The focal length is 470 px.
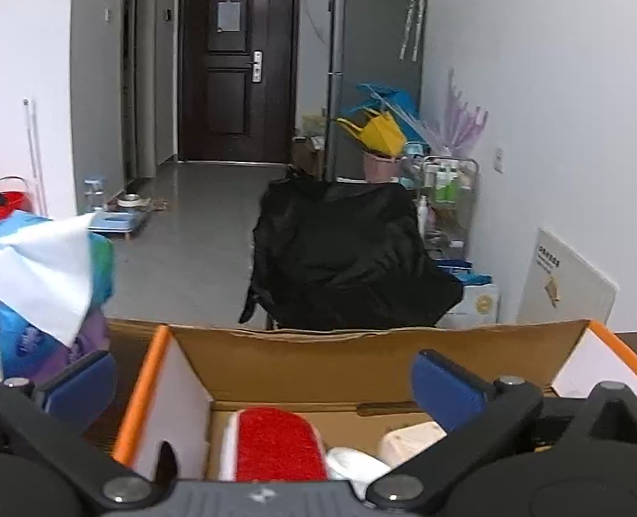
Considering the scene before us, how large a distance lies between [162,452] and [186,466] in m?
0.030

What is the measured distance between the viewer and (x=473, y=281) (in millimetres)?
1653

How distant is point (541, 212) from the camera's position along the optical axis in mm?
1342

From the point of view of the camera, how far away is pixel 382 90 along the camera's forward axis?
2.436 metres

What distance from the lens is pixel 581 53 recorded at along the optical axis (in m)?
1.054

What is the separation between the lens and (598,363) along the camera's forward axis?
31.0 cm

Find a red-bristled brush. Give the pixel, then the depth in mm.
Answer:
(277, 444), 236 mm

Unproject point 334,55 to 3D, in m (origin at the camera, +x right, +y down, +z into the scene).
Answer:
(0.116, -1.225, 2.631)

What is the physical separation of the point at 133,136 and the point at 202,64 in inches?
51.14

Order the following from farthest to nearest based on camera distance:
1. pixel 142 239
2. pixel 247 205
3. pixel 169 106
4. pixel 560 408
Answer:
pixel 169 106 → pixel 247 205 → pixel 142 239 → pixel 560 408

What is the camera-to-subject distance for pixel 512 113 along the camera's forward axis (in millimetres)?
1531

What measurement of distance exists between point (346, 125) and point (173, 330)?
8.033ft

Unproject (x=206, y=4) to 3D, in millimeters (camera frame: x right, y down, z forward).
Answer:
(-1034, -2474, 3933)

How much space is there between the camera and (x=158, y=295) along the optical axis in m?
1.991

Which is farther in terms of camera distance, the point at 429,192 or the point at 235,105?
the point at 235,105

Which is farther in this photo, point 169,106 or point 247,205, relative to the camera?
point 169,106

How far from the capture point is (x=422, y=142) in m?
2.243

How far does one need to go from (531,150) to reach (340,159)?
158.8 cm
